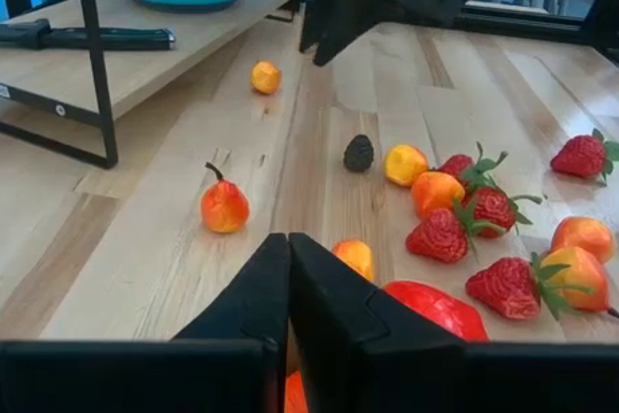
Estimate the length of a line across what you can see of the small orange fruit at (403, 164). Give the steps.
Physical span ~ 3.0 cm
Opposite edges: (389, 179), (418, 149)
Apparent span = sqrt((418 - 389)**2 + (179 - 149)**2) = 42 px
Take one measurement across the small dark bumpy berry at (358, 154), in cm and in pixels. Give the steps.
Physical span ~ 2.7 cm
Opposite edges: (356, 170), (362, 136)
Apparent span = sqrt((362 - 356)**2 + (170 - 136)**2) = 35 px
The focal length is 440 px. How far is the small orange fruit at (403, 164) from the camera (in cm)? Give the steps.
Distance from the camera = focal length * physical span / apparent span = 440 * 3.0 / 42 = 31.4 cm
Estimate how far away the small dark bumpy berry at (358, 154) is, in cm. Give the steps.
Distance from the camera = focal length * physical span / apparent span = 440 * 2.7 / 35 = 33.9 cm
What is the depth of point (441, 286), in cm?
25.1
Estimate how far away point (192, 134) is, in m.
0.363
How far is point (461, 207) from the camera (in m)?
0.288
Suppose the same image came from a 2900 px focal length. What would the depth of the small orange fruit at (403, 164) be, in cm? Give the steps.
Distance from the camera = focal length * physical span / apparent span = 2900 * 3.0 / 42 = 207.1 cm
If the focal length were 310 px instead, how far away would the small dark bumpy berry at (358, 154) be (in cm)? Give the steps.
Distance from the camera = focal length * physical span / apparent span = 310 * 2.7 / 35 = 23.9 cm
